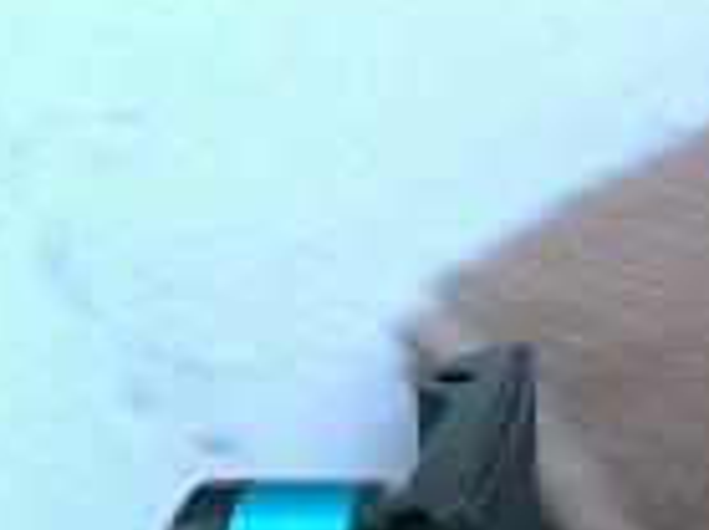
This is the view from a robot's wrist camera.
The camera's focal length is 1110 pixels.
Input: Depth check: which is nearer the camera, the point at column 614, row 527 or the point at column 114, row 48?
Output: Looking at the point at column 614, row 527 and the point at column 114, row 48, the camera sits closer to the point at column 614, row 527.
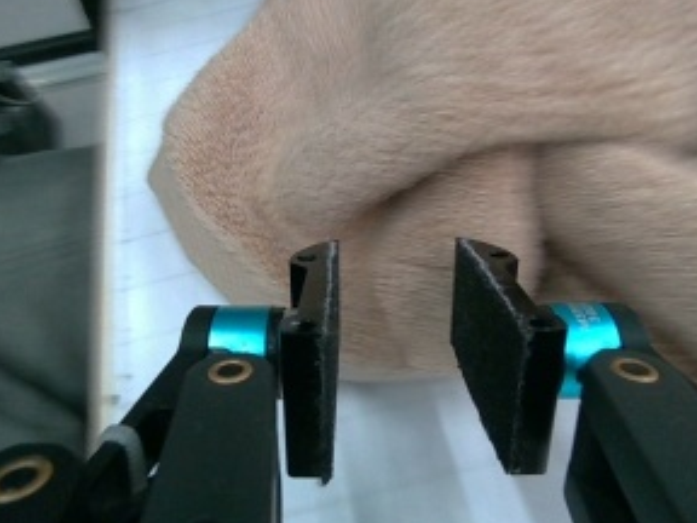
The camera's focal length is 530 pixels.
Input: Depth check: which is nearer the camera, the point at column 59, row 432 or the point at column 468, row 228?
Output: Looking at the point at column 59, row 432 and the point at column 468, row 228, the camera sits closer to the point at column 468, row 228.
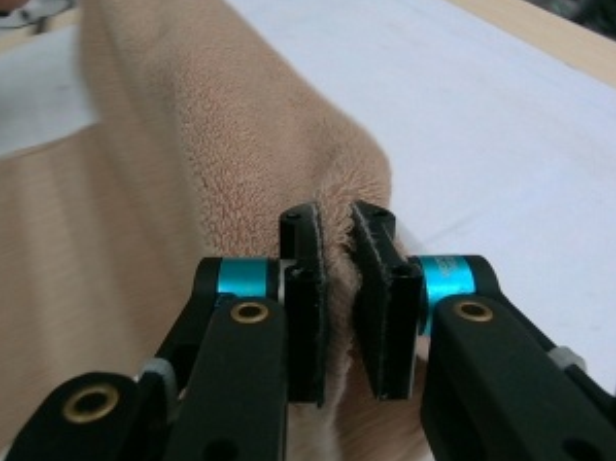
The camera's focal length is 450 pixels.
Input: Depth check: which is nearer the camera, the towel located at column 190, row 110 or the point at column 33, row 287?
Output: Looking at the towel located at column 190, row 110 and the point at column 33, row 287, the camera sits closer to the towel located at column 190, row 110.
